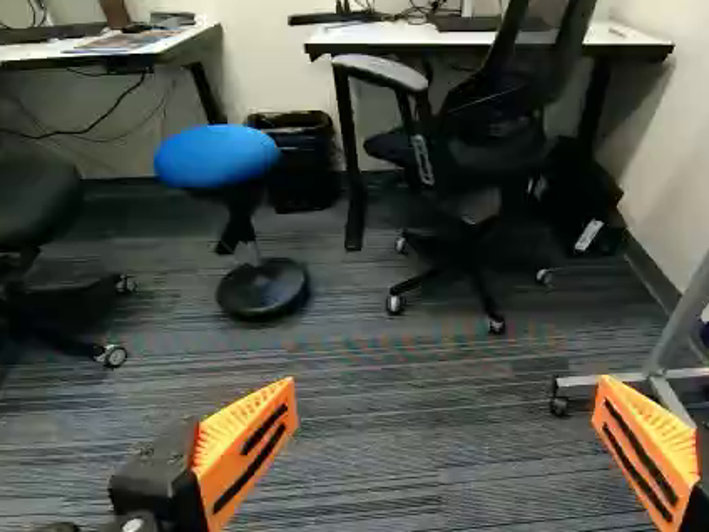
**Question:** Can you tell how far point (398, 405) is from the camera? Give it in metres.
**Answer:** 1.12 metres

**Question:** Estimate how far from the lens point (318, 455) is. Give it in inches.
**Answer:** 41 inches

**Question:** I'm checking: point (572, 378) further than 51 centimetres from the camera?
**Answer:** yes

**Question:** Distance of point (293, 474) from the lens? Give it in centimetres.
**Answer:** 101 centimetres

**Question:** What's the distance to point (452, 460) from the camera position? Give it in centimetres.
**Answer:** 96 centimetres

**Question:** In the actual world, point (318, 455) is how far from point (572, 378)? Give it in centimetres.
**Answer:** 72 centimetres

